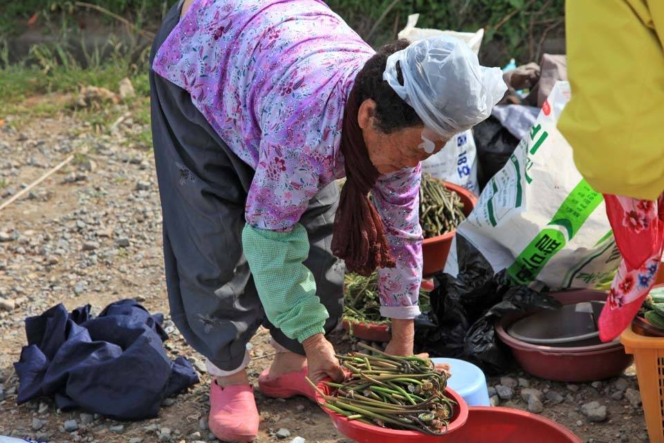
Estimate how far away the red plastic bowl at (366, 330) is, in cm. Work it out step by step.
Edges: (343, 327), (391, 333)
True span ≈ 18.5 cm
Apparent span = √((391 − 343)² + (333 − 327)²) = 48 px
Focal length ≈ 840 px
Distance from the camera = focal length × true span / apparent span = 840 × 18.5 / 48 = 323.8 cm
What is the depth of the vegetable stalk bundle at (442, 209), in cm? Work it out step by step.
Edges: (426, 173), (426, 238)
True span ≈ 28.0 cm
Apparent span = 238 − 173 = 65 px
Distance from the camera = focal length × true span / apparent span = 840 × 28.0 / 65 = 361.8 cm
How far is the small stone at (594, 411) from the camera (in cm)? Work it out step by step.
Edges: (581, 410), (608, 410)
True span ≈ 8.8 cm
Apparent span = 608 − 581 = 27 px
Distance from the camera = focal length × true span / apparent span = 840 × 8.8 / 27 = 273.8 cm
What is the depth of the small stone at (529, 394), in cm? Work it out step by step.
Edges: (520, 394), (542, 394)
True span ≈ 7.5 cm
Apparent span = 542 − 520 = 22 px
Distance from the camera = focal length × true span / apparent span = 840 × 7.5 / 22 = 286.4 cm
